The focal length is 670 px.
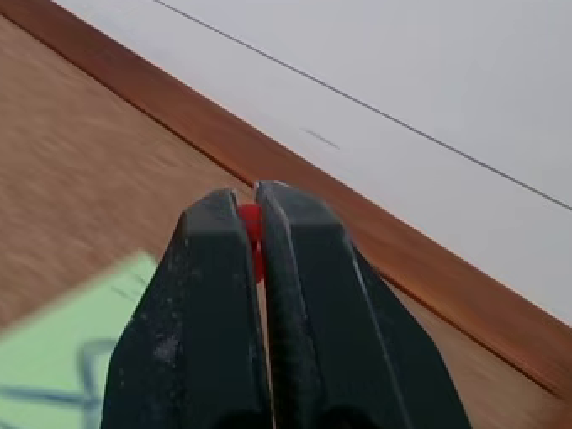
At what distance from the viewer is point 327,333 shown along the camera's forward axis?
0.068m

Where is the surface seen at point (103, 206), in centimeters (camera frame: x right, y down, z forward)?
(-5.3, -0.2, 19.1)

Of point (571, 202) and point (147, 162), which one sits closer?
point (147, 162)

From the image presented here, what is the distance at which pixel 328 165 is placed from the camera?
0.224 m

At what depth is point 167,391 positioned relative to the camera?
0.208 feet

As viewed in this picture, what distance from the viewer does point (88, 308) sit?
17.1 centimetres

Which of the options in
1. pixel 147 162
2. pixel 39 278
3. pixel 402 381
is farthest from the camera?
pixel 147 162

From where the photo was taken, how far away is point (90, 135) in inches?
8.12

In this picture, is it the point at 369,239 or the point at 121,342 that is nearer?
the point at 121,342

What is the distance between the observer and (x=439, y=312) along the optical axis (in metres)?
0.181

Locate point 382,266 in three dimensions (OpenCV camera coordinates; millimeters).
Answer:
(25, 14, 187)

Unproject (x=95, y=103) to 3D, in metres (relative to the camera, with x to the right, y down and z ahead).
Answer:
(-0.064, -0.037, 0.214)

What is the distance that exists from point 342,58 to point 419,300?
0.363 ft

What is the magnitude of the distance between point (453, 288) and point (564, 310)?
0.121 feet

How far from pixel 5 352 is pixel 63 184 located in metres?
0.054

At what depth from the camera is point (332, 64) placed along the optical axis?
0.254 meters

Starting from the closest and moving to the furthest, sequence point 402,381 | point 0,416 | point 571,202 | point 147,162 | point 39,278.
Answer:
point 402,381 < point 0,416 < point 39,278 < point 147,162 < point 571,202

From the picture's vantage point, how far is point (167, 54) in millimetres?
251

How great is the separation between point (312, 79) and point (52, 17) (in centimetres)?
10.1

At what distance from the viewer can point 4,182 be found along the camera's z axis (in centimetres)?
19.2

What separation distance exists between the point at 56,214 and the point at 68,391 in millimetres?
53

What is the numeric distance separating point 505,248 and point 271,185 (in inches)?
5.33

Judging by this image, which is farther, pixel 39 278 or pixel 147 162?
pixel 147 162
